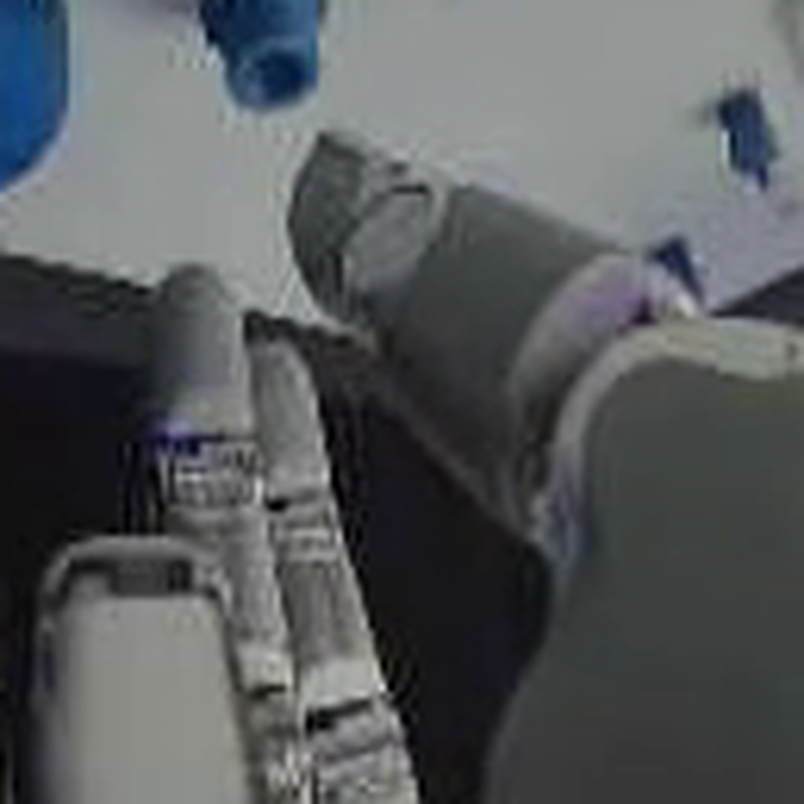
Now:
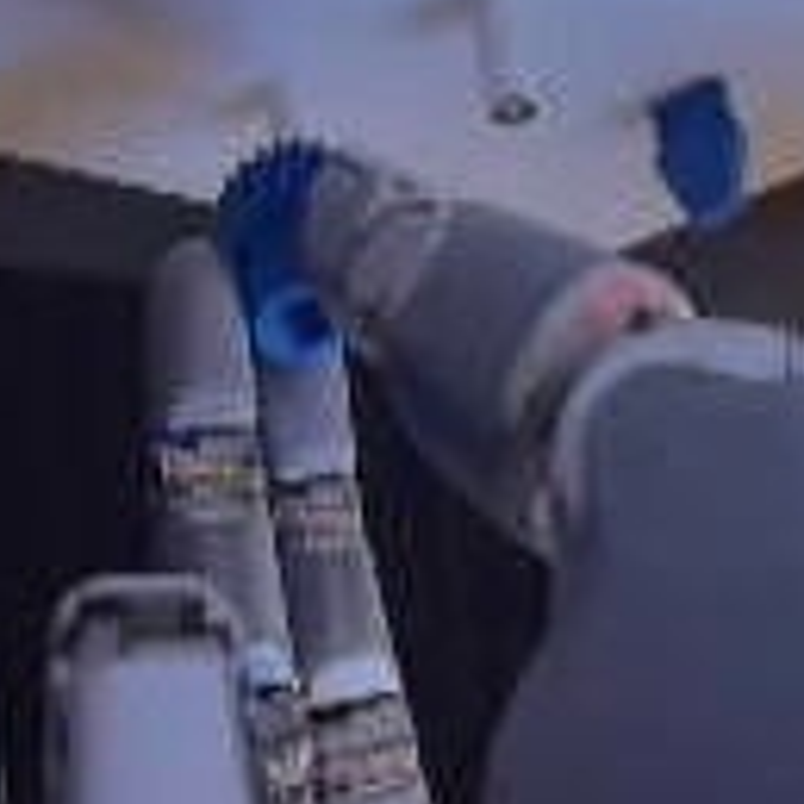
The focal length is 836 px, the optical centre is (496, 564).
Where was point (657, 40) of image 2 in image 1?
[636, 227]
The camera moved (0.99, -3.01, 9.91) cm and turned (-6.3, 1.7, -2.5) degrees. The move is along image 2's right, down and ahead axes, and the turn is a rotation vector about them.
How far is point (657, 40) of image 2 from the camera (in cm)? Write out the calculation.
Same point in image 1: (636, 227)
Lens distortion: too large to triangulate
Estimated depth ≈ 15.4 cm
